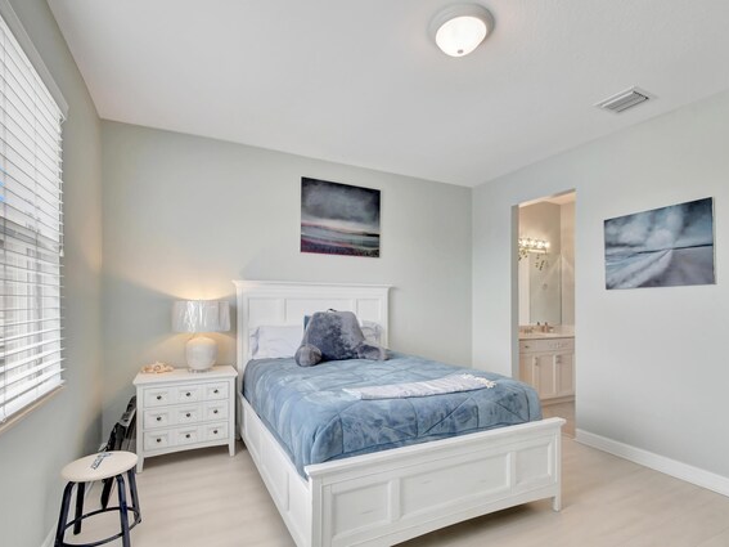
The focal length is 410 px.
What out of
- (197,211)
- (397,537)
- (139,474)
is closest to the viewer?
(397,537)

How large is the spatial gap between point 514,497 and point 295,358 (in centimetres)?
189

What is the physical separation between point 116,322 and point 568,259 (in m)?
5.35

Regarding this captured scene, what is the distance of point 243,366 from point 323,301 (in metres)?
0.93

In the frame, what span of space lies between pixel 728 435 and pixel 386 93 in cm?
318

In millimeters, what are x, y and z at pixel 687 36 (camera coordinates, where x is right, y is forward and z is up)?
(1714, 2086, 1255)

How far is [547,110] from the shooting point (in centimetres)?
295

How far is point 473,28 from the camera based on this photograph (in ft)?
6.65

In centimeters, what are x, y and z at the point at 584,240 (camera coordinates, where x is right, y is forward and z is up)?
(197, 356, 30)

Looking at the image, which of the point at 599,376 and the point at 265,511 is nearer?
the point at 265,511

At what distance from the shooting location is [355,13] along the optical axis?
2018 millimetres

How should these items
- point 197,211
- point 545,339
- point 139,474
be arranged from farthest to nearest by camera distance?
1. point 545,339
2. point 197,211
3. point 139,474

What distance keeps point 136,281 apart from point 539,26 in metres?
3.34

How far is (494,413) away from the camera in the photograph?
2209 millimetres

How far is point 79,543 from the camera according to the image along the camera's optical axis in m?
2.09

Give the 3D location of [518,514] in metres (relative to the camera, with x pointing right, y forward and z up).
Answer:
(0.89, 2.30, -1.38)

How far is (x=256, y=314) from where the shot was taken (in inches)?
146

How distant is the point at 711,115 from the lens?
8.78 ft

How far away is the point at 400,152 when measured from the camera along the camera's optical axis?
388 cm

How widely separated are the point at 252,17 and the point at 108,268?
2288 millimetres

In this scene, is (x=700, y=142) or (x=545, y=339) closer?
(x=700, y=142)

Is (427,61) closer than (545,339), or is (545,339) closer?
(427,61)

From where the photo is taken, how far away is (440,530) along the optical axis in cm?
217
